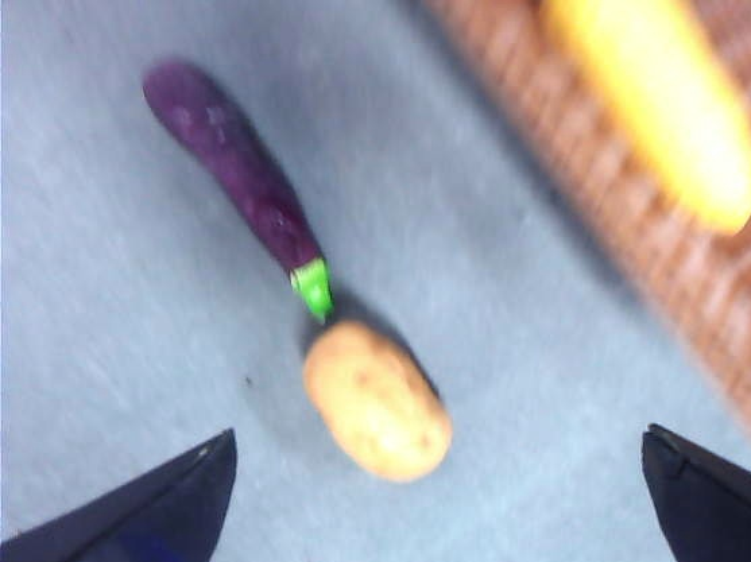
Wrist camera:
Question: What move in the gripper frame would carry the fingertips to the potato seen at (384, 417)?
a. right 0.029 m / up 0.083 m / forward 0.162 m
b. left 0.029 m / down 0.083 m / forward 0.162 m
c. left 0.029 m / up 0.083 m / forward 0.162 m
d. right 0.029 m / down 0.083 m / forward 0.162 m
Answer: b.

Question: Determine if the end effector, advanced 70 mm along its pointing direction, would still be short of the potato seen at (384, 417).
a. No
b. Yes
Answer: b.

